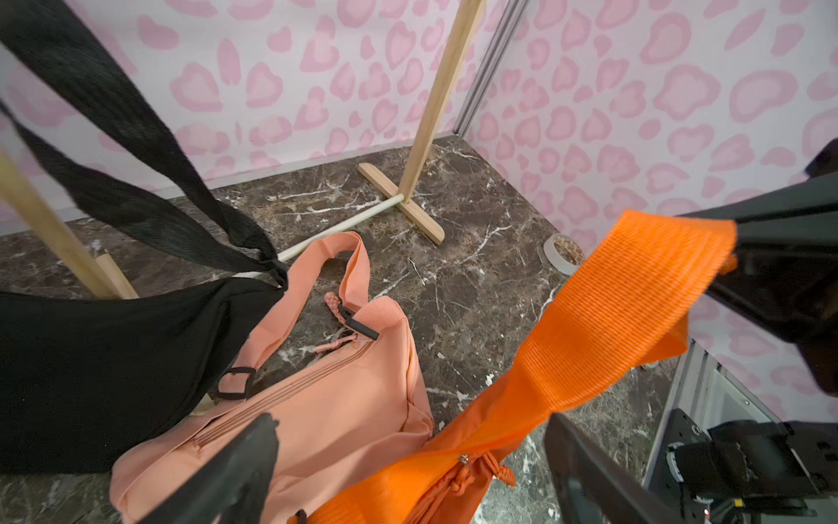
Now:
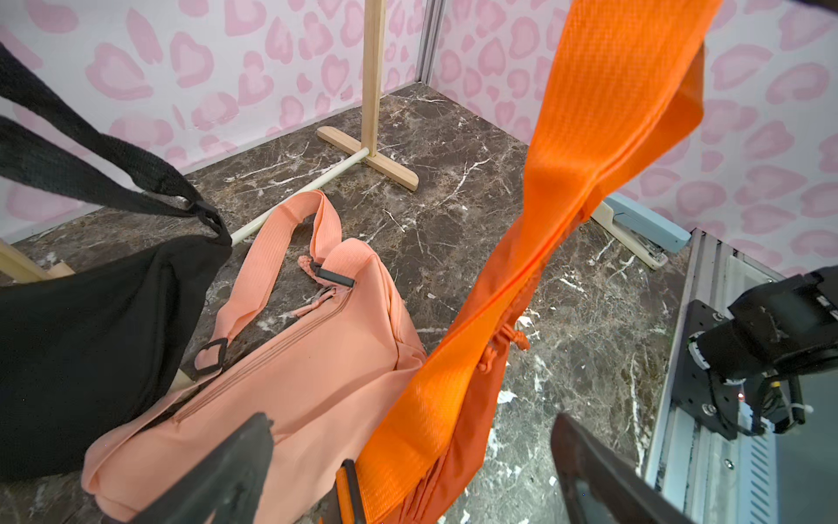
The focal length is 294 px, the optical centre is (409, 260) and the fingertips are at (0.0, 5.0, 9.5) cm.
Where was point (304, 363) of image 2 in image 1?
[318, 404]
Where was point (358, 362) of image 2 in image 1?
[369, 414]
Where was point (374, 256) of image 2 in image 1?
[403, 318]
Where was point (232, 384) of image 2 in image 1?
[253, 416]
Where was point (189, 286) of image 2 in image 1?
[240, 323]
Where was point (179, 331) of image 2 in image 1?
[219, 361]
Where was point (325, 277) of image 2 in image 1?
[353, 327]
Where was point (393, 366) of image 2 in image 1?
[400, 427]
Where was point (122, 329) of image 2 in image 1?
[172, 352]
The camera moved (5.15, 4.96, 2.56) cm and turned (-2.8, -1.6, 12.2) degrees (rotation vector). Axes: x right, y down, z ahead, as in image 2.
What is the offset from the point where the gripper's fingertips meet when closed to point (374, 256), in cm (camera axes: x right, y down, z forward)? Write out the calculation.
In image 1: (403, 318)
Lens distortion: small
Corrected for the turn = (403, 318) rotated by (2.8, 1.6, -12.2) degrees = (422, 302)
Disparity in x = 422 - 374 = 48 px
Pixels from centre = 422 - 409 = 13 px
Depth = (focal length · move right - pixels from centre · move ahead) / disparity = (294 · 5.15 - 13 · 2.56) / 48 = (1514.1 - 33.28) / 48 = 1480.82 / 48 = 30.9 cm
Right of the camera = (x - centre x) · depth / focal length = (374 - 409) · 30.9 / 294 = -3.7 cm
Down from the camera = (y - centre y) · depth / focal length = (256 - 260) · 30.9 / 294 = -0.4 cm
Offset = (right, down, depth) - fingertips = (-3.7, -0.4, 30.9) - (0.0, 5.0, 9.5) = (-3.7, -5.4, 21.4) cm
Between the fingers? no
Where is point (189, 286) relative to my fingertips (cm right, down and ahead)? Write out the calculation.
In image 1: (240, 323)
Lens distortion: small
Corrected for the turn = (240, 323) rotated by (2.8, 1.6, -12.2) degrees = (268, 340)
Disparity in x = 268 - 189 = 79 px
Pixels from centre = 268 - 409 = -141 px
Depth = (focal length · move right - pixels from centre · move ahead) / disparity = (294 · 5.15 - (-141) · 2.56) / 79 = (1514.1 - (-360.96)) / 79 = 1875.06 / 79 = 23.7 cm
Right of the camera ≈ -17.8 cm
Down from the camera ≈ 1.9 cm
Offset = (right, down, depth) - fingertips = (-17.8, 1.9, 23.7) - (0.0, 5.0, 9.5) = (-17.8, -3.1, 14.2) cm
Between the fingers? no
